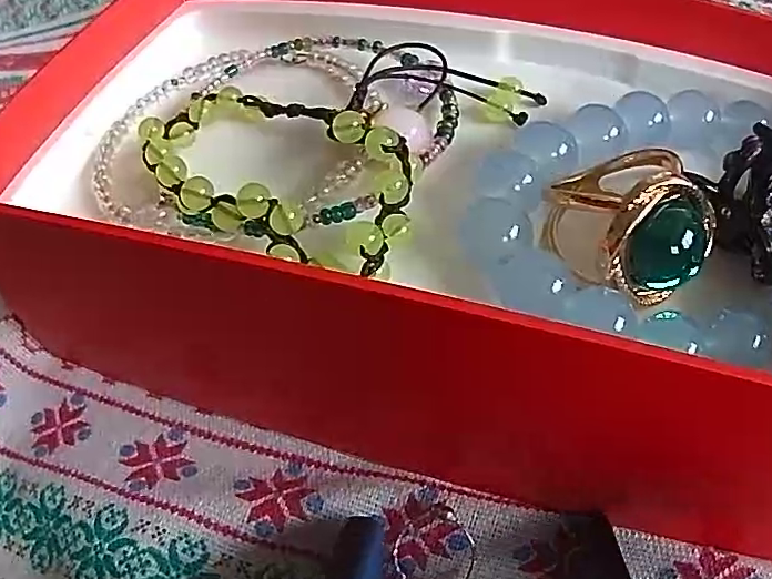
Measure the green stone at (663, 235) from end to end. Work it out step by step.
Real size ≈ 1.4 cm
Edges: (663, 202), (663, 291)
Size in the image = 291 - 202 = 89 px
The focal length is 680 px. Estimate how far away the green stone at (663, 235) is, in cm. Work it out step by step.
Distance = focal length × real size / size in the image = 680 × 1.4 / 89 = 10.7 cm
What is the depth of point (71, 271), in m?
0.103
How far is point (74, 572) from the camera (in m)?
0.112
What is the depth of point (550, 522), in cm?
12.1
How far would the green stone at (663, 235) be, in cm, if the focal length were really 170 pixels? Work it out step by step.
Distance = focal length × real size / size in the image = 170 × 1.4 / 89 = 2.7 cm
